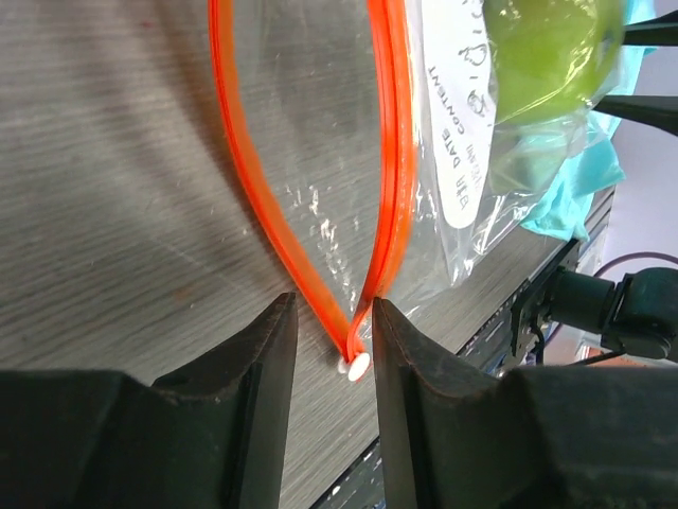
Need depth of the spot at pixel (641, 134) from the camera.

0.625 metres.

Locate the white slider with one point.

(358, 368)

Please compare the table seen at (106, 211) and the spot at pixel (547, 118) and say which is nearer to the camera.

The table seen at (106, 211).

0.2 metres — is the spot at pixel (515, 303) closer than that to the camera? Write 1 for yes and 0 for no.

0

